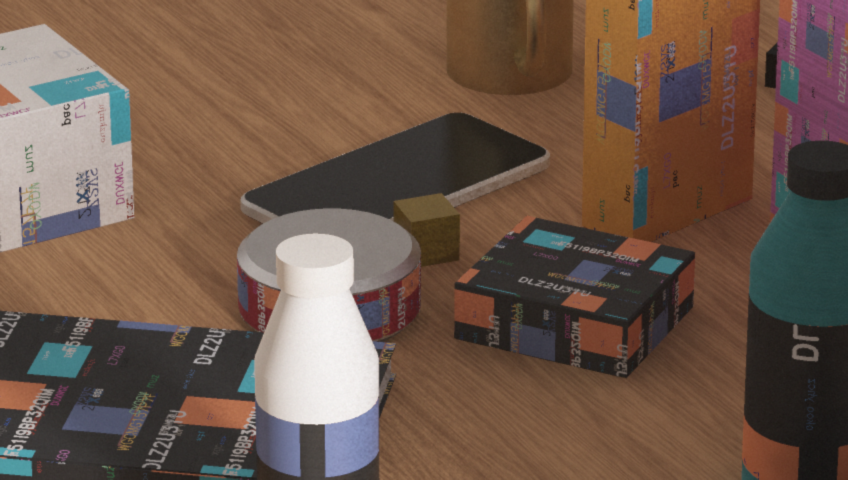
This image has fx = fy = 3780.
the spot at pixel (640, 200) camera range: 1.81 m
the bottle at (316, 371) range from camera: 1.46 m
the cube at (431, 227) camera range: 1.79 m
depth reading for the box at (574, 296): 1.71 m
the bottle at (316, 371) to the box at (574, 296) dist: 0.27 m
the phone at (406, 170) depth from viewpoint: 1.88 m
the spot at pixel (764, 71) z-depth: 2.00 m
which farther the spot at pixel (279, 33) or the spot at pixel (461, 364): the spot at pixel (279, 33)
